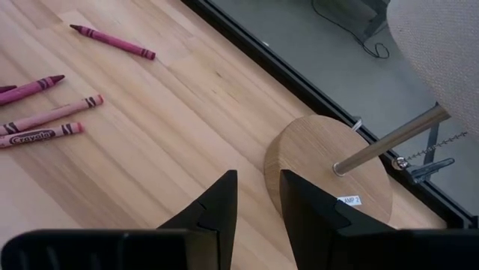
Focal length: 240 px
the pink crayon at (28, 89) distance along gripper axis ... 11.4 centimeters
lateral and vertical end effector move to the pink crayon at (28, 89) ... 19.4 centimeters to the left, 2.0 centimeters up
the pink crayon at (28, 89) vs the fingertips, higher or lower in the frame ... higher
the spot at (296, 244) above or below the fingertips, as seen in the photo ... below
